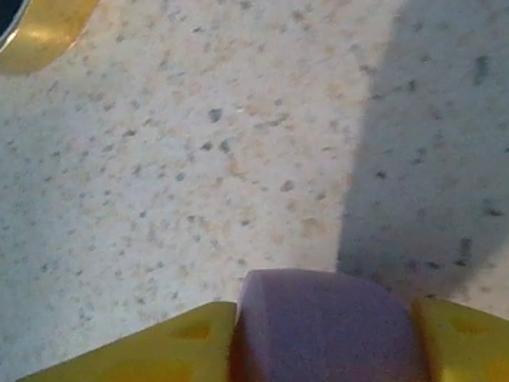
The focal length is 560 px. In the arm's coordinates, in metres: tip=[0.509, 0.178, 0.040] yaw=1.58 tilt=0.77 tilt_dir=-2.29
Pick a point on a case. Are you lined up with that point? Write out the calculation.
Case: at (323, 361)
Spot straight below the gripper: (406, 294)
Gap right in the image ≈ 0.009 m, ignoring height (the point only appears left of the landing spot because of the viewpoint)
Gap up in the image ≈ 0.001 m
Image right, in the arm's axes = (cos(yaw), sin(yaw)) = (cos(1.58), sin(1.58)) = (-0.009, 1.000)
Image up, in the arm's axes = (-sin(yaw), cos(yaw)) = (-1.000, -0.009)
Move = gap right · image right + gap up · image up = 0.009 · (-0.009, 1.000) + 0.001 · (-1.000, -0.009) = (-0.001, 0.009) m
Target = tip + move = (0.509, 0.178) + (-0.001, 0.009) = (0.508, 0.187) m
Length of the move = √((-0.001)² + 0.009²) = 0.009 m
Lined up (within 0.02 m)? 0.009 < 0.02, so yes
